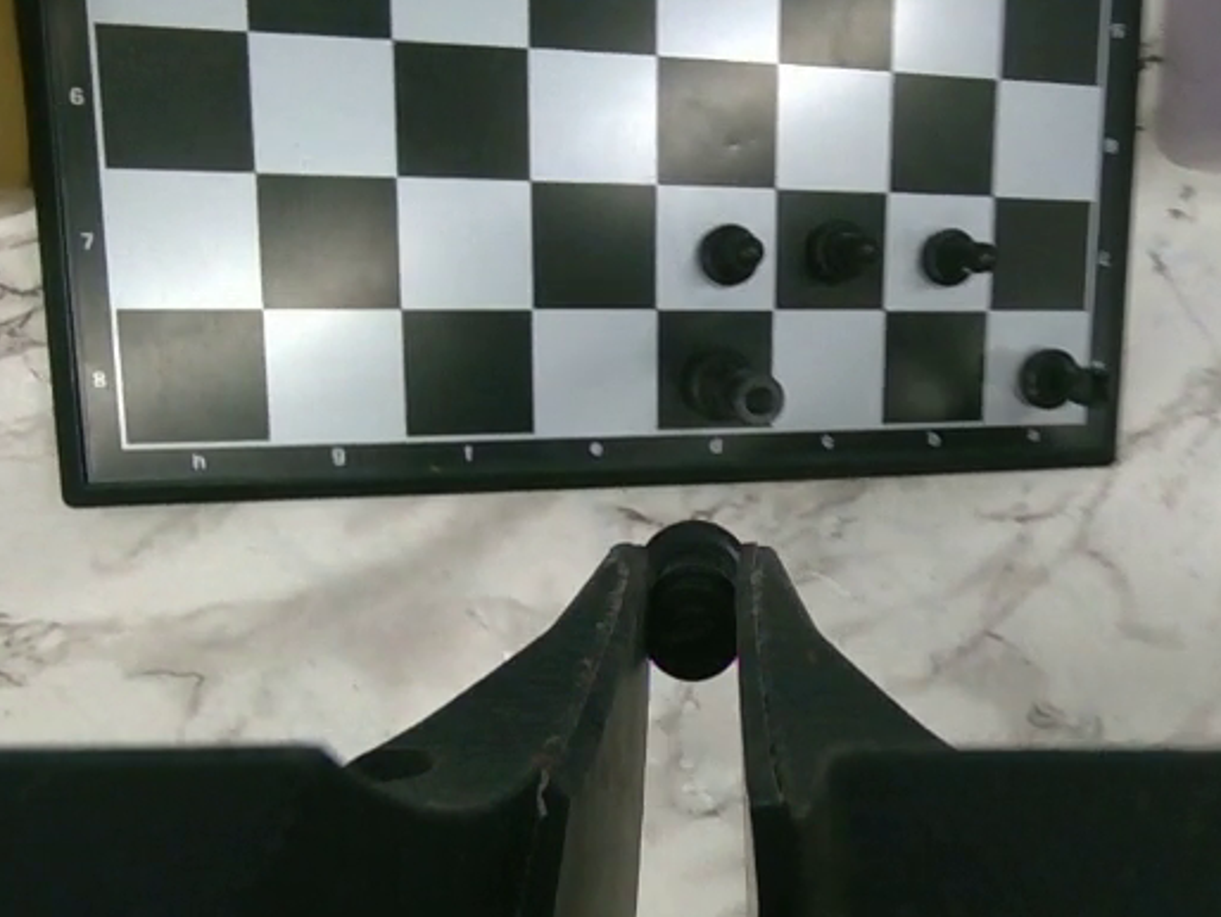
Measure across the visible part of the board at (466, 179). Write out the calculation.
True size ≈ 27.8 cm
Endpoints: (34, 179), (1129, 179)
Size in the image = 1129 − 34 = 1095 px
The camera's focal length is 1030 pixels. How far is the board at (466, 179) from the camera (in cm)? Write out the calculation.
Depth = focal length × true size / size in the image = 1030 × 27.8 / 1095 = 26.1 cm
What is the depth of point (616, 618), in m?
0.111
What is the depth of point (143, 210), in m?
0.234
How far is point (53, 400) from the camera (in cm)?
24.9
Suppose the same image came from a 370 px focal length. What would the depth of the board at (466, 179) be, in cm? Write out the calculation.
Depth = focal length × true size / size in the image = 370 × 27.8 / 1095 = 9.4 cm
